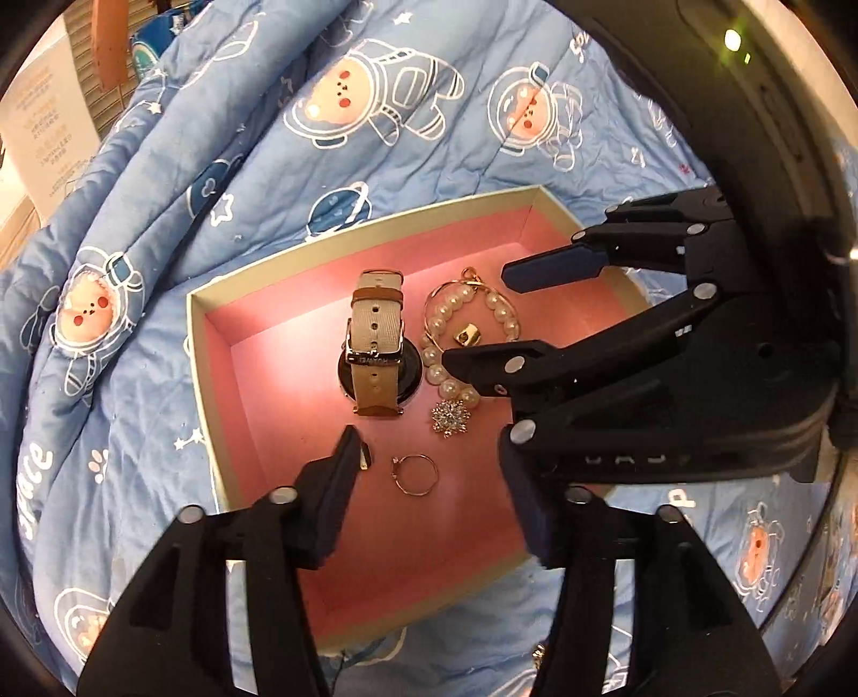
(1) What distance separates the sparkly snowflake from the camera? Use cm.
Solution: 14.8 cm
(2) 3 cm of clearance, enough for the sparkly snowflake? Answer yes or no.
Solution: Yes
(3) Distance between the watch at [375, 349] and the sparkly snowflake at [452, 419] please
Use cm.
Solution: 6.0 cm
(4) What's farther from the viewpoint: the watch or the box?
Solution: The box
